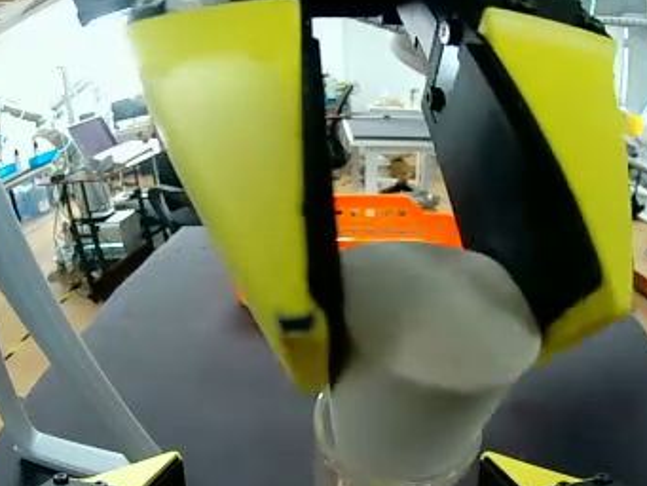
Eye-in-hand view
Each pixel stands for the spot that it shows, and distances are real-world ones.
distance between the point at (323, 213) and the point at (581, 350): 41.0cm.
depth reading for the point at (247, 428): 29.1cm.
3D distance between the point at (27, 321) and the point at (65, 344): 2.5cm.
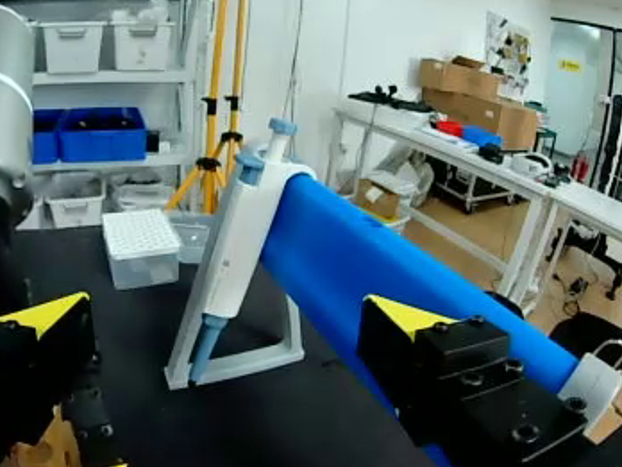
distance between the point at (206, 9) and the blue bar seen at (365, 269): 167.0cm.
depth reading for the point at (310, 369): 44.2cm.
3D distance between the point at (431, 8) and the pipette seen at (231, 240): 353.1cm.
